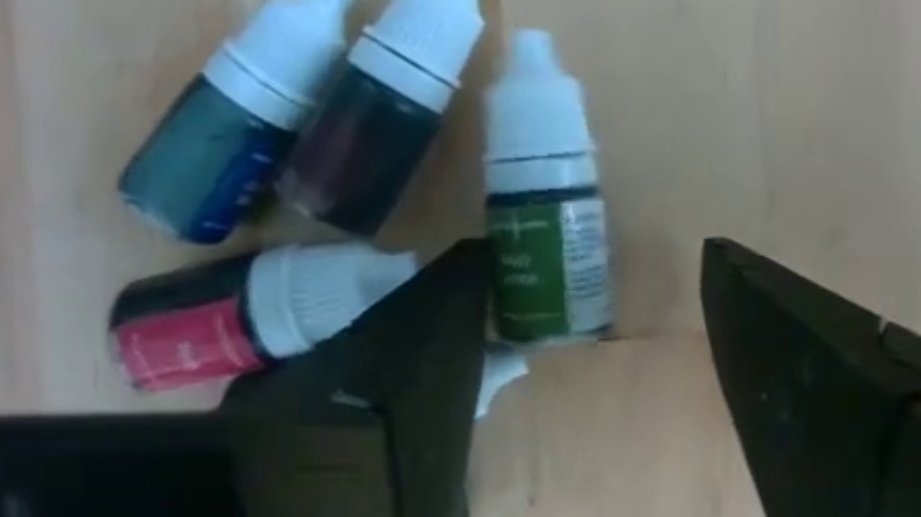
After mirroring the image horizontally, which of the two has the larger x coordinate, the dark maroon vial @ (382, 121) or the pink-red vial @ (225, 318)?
the pink-red vial
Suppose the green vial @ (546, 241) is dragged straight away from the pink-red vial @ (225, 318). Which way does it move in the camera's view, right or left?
right
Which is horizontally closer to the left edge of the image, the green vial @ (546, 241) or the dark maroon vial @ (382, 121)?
the dark maroon vial
